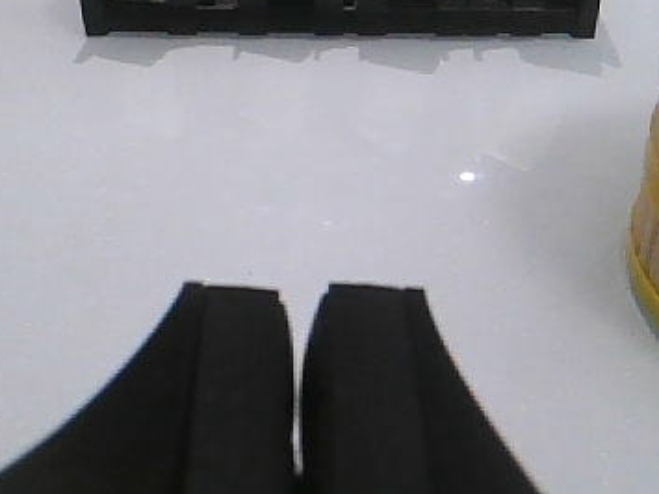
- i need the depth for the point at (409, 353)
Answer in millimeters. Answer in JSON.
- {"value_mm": 101}
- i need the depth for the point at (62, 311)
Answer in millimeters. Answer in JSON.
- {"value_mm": 474}
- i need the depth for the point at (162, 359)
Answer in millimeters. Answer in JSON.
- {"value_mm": 100}
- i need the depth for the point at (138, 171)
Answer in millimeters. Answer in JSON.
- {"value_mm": 567}
